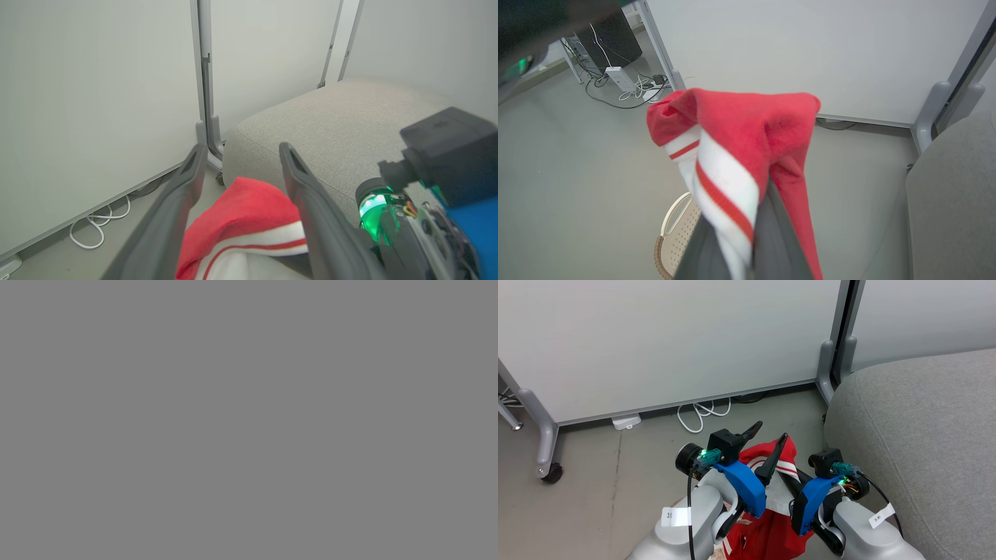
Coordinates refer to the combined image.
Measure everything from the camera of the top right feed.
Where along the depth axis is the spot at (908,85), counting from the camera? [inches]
21.1 inches.
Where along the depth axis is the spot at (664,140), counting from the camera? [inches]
4.0 inches.
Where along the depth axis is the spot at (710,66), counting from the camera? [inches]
30.2 inches.
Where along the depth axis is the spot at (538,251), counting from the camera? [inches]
23.2 inches.
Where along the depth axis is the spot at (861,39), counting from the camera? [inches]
20.0 inches.
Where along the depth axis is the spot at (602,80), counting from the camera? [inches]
62.3 inches.
